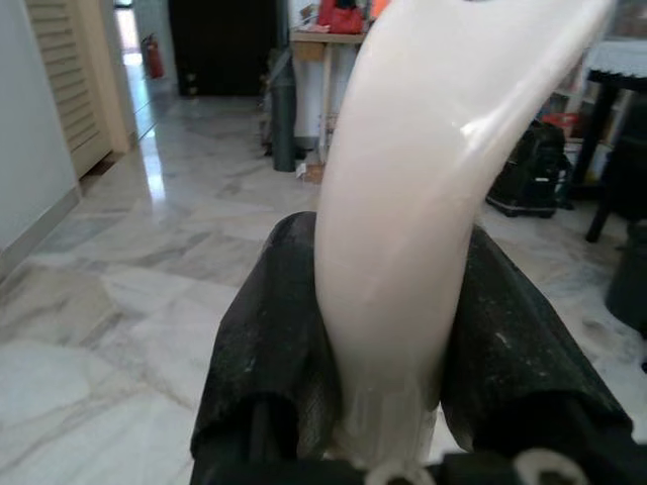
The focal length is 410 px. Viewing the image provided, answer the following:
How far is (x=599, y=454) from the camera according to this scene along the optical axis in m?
0.067

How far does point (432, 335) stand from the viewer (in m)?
0.059

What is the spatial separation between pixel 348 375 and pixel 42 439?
108.3 centimetres

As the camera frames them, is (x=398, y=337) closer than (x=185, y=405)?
Yes

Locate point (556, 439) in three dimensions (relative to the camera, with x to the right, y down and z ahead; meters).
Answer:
(0.041, 0.036, 0.072)

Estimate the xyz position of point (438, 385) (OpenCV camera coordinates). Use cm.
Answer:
(1.8, 2.4, 6.6)

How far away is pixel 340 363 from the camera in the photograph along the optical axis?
0.062 meters

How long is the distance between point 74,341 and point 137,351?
0.184 m

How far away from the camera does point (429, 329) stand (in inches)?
2.31

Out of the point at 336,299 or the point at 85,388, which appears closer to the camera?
the point at 336,299

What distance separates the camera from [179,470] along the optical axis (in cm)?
82.4

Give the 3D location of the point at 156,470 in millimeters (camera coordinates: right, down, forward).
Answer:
(-338, 471, 823)

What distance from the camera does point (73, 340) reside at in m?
1.105

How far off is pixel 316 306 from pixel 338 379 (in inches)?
0.47

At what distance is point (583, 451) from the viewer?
6.9cm

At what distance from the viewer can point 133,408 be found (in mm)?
933

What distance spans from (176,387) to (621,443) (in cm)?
105.7

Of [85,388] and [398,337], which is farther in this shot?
[85,388]

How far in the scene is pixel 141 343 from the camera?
1.105 meters
